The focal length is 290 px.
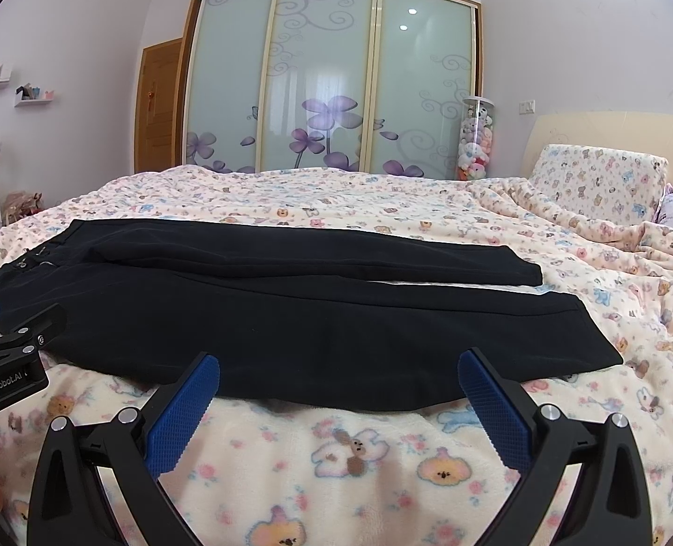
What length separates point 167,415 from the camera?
2.60 inches

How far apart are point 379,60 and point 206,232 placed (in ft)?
7.038

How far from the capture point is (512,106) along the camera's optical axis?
56.38 inches

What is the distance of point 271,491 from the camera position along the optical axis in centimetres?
10.3

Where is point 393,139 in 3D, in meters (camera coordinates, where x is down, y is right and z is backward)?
(-1.034, 0.440, -2.045)

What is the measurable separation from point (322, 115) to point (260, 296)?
2.097m

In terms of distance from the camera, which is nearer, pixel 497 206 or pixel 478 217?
pixel 478 217

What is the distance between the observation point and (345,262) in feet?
1.140

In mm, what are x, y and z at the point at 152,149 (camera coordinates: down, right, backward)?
(-1392, -2091, -2557)

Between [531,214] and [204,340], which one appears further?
[531,214]

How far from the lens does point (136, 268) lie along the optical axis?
30.7cm

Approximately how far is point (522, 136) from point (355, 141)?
1238 mm

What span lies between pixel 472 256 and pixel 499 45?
86.35 inches

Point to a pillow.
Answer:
[597, 184]

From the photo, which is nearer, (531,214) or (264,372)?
(264,372)

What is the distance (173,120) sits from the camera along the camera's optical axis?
1921 millimetres

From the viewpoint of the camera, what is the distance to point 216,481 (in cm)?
10.3

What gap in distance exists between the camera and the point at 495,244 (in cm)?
49.8
